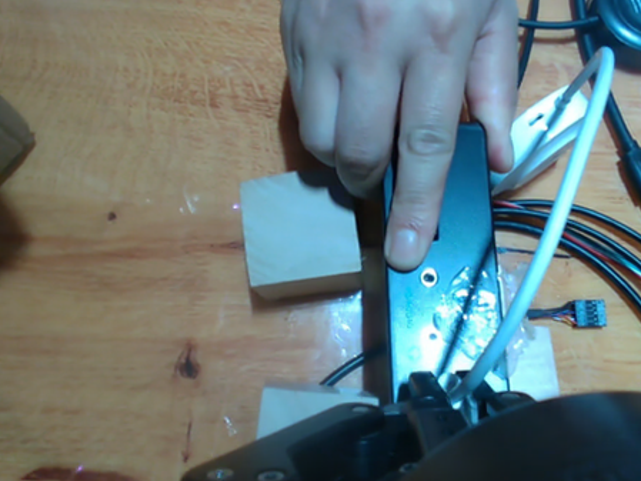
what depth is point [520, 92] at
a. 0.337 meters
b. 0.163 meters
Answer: a. 0.337 meters
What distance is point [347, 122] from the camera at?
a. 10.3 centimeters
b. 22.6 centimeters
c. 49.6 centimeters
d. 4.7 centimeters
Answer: b. 22.6 centimeters
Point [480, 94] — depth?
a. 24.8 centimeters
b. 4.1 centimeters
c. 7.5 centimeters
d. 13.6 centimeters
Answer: a. 24.8 centimeters
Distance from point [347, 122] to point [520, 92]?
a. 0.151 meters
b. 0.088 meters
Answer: a. 0.151 meters
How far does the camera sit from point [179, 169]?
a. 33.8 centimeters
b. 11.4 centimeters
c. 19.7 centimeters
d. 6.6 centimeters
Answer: a. 33.8 centimeters
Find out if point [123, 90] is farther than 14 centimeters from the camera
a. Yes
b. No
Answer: a. Yes
